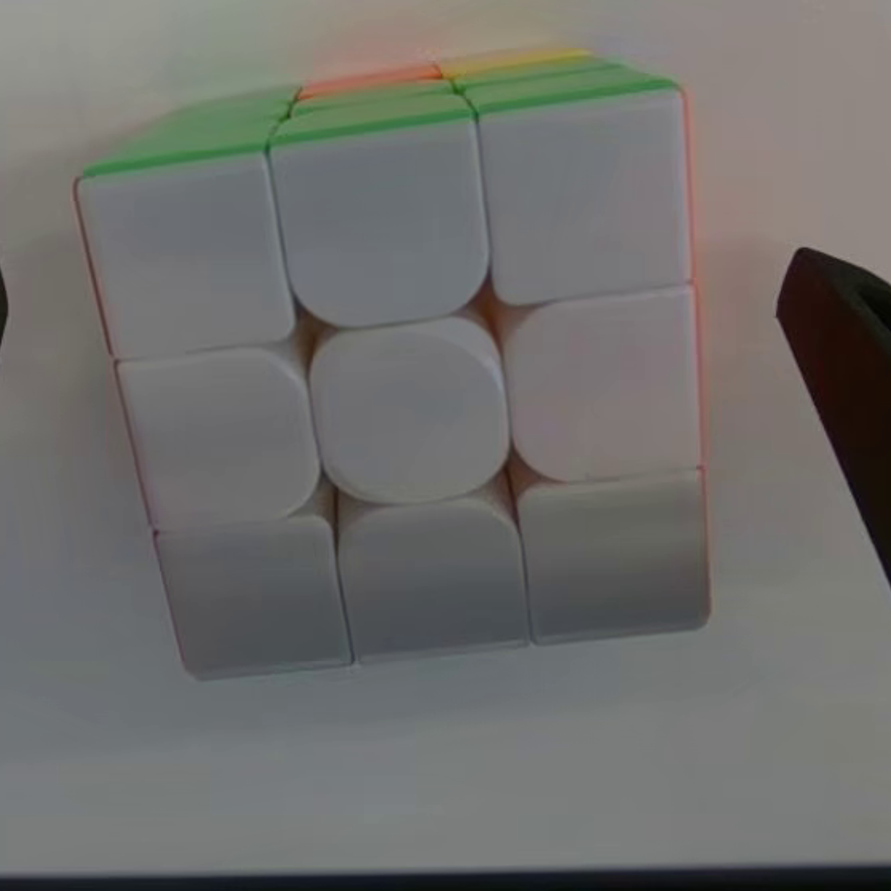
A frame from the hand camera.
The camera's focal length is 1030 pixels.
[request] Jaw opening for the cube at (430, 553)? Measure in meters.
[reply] 0.018 meters.
